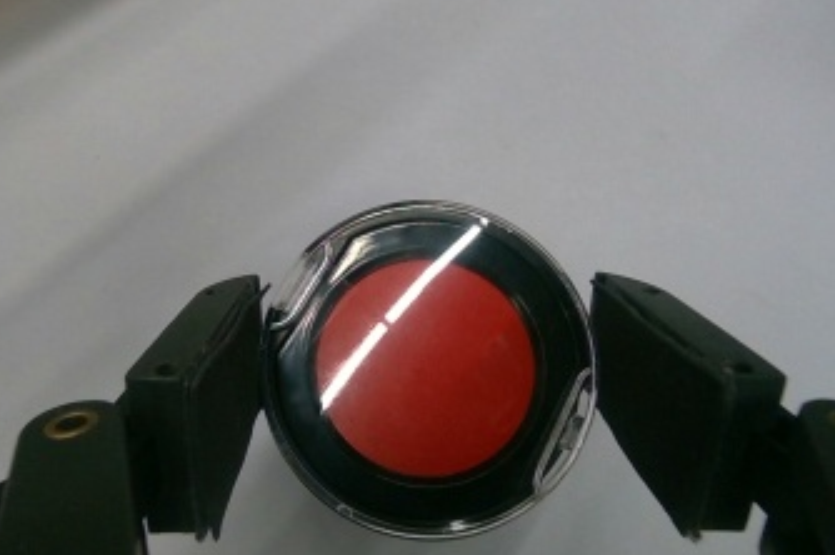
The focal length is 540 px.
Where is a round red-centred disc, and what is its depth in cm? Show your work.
Pixel: (426, 356)
Endpoints: (316, 368), (533, 368)
Span in the image = 533 - 316 = 217 px
Actual span ~ 3.4 cm
Depth = focal length * actual span / span in the image = 540 * 3.4 / 217 = 8.5 cm
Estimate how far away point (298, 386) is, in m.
0.084
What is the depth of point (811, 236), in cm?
16.7
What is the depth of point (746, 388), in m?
0.063
